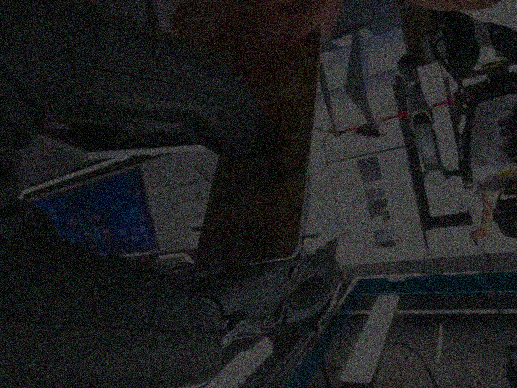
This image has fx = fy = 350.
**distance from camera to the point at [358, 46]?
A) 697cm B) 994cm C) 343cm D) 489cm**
C

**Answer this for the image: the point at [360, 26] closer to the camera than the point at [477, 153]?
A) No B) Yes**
A

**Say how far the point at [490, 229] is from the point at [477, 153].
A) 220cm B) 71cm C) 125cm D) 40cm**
D

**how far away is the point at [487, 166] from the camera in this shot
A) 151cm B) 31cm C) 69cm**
A

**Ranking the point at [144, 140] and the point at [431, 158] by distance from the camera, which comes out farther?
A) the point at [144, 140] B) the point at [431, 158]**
B

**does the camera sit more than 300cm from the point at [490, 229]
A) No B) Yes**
A

